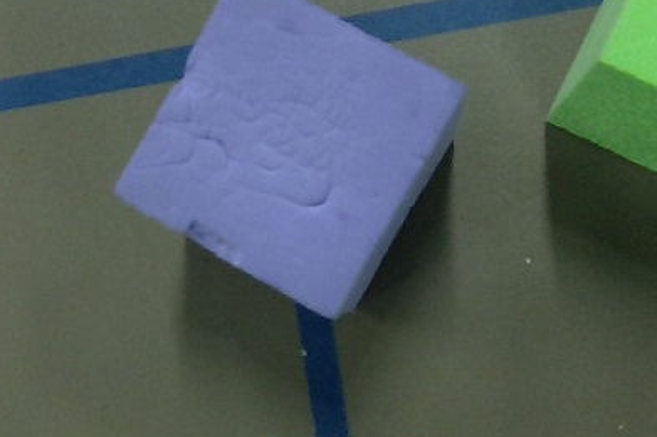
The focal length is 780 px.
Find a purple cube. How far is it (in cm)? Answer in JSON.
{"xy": [291, 150], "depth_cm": 17.2}
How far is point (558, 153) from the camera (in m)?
0.22
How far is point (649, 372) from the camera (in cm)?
21.7
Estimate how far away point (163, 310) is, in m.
0.23
